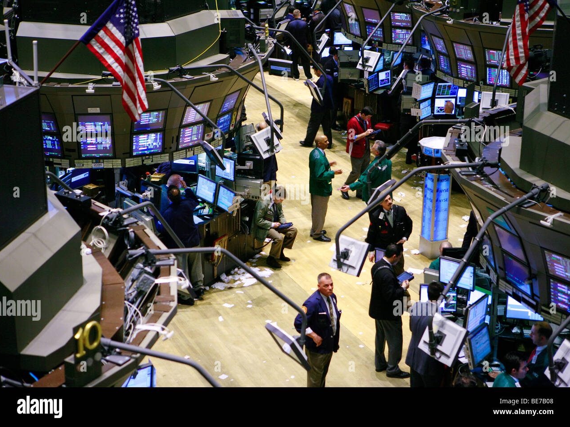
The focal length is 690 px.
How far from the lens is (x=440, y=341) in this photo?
20.8ft

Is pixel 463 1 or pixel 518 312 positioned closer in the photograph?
pixel 518 312

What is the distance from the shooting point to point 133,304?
20.1 ft

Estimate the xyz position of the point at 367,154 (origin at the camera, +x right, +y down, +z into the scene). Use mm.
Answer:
(1806, -1293, 15093)

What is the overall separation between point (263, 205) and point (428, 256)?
319cm

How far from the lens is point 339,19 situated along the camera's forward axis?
21.8 m

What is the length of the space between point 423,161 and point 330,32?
7.72m

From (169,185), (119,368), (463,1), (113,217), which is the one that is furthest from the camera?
(463,1)

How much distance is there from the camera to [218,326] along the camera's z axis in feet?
34.7

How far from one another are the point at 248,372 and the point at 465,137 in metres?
4.37

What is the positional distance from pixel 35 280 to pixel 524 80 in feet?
20.4

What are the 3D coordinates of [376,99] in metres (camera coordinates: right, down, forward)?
(2.34, -2.93, 17.72)

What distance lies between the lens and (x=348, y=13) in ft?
62.9

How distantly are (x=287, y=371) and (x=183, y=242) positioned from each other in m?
2.68

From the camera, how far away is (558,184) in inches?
281

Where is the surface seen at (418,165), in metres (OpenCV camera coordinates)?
(3.07, -1.09, 15.86)

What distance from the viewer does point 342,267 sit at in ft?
23.9

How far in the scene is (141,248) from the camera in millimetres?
6563

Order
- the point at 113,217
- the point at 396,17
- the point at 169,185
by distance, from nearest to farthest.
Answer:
the point at 113,217
the point at 169,185
the point at 396,17

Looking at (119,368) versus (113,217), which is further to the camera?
(113,217)

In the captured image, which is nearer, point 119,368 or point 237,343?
point 119,368

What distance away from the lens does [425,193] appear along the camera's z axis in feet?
40.0

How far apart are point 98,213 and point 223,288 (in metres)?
4.88
